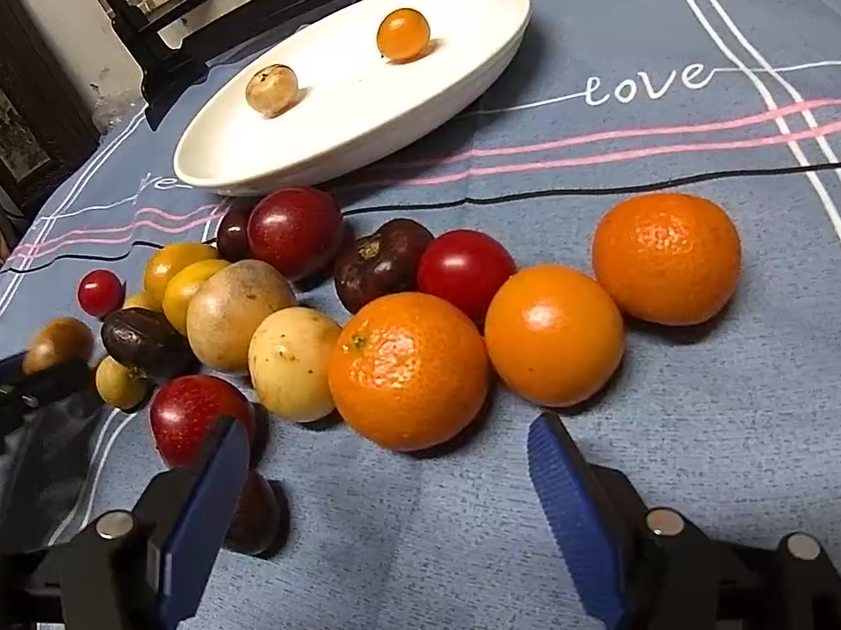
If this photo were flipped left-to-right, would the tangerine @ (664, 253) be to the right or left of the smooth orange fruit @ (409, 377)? left
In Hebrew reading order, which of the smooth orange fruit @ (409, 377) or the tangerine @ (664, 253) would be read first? the tangerine
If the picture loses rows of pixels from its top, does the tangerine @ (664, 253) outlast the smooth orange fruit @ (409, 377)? no
